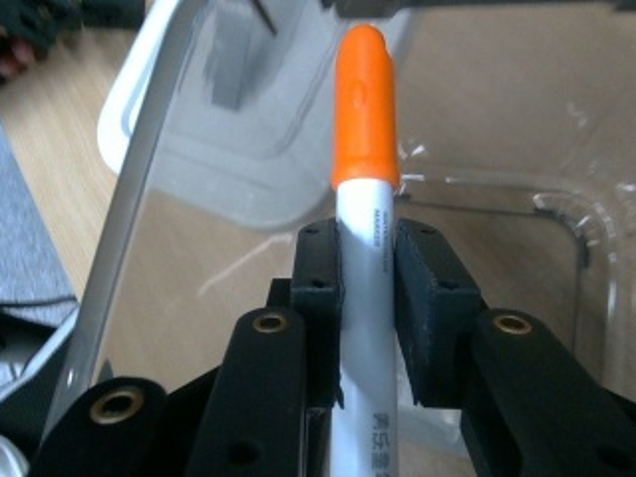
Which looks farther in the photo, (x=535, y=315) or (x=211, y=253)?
(x=211, y=253)

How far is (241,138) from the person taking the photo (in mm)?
248

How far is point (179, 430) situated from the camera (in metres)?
0.064

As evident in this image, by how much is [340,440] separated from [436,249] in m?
0.043

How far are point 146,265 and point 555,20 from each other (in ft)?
0.849

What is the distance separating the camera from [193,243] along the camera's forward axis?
0.250m

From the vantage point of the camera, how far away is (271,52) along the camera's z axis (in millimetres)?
254

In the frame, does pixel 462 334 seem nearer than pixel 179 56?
Yes

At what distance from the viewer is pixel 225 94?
256 mm

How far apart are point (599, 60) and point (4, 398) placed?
0.424 m

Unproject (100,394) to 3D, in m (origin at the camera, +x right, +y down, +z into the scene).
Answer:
(-0.030, 0.022, 0.061)

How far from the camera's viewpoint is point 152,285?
252 millimetres

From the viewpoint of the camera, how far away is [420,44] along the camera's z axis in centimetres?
23.5

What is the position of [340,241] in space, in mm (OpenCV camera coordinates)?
(5, 1, 99)

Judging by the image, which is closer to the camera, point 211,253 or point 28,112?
point 211,253

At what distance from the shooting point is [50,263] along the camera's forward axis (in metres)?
1.094

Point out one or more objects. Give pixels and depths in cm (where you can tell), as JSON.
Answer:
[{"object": "orange cap", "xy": [364, 110], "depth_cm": 9.9}, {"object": "clear plastic box", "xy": [579, 229]}]

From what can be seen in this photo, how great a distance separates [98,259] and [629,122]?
224mm
